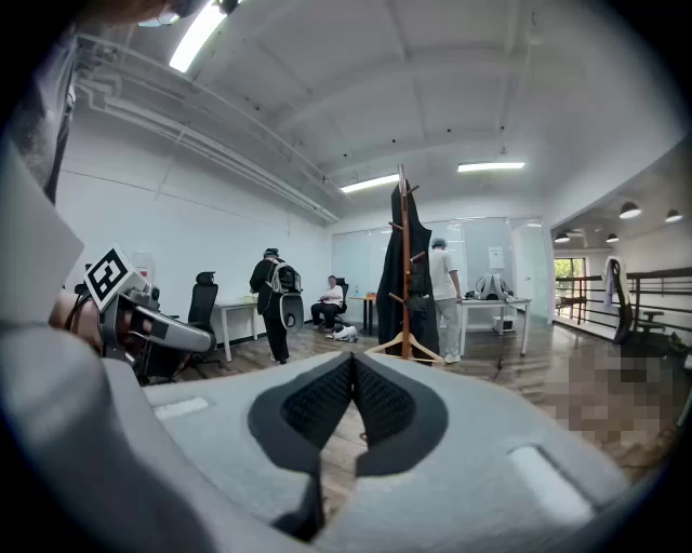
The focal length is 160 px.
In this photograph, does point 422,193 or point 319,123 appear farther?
point 422,193

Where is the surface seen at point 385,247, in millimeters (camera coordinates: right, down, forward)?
(883, -599, 3943)

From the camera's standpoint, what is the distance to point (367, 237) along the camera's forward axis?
418.1 cm

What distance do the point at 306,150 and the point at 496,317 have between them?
536.9 centimetres

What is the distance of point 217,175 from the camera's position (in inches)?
81.44

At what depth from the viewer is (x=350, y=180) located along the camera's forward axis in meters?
3.843

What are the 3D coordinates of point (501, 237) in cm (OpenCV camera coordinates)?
(330.8, -76.8, 278.3)

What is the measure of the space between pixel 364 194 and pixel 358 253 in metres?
1.634

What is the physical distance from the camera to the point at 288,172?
3.145 m

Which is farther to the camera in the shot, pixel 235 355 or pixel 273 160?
pixel 273 160

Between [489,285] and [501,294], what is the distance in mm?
202

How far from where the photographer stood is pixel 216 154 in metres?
1.620

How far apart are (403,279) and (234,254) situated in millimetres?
2752

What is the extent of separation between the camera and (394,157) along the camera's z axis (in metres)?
2.979

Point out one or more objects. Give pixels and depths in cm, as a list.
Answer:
- coat stand (406,271): 83.7 cm

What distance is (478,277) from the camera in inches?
117.75

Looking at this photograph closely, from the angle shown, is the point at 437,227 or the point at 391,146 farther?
the point at 437,227

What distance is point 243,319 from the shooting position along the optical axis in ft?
8.370
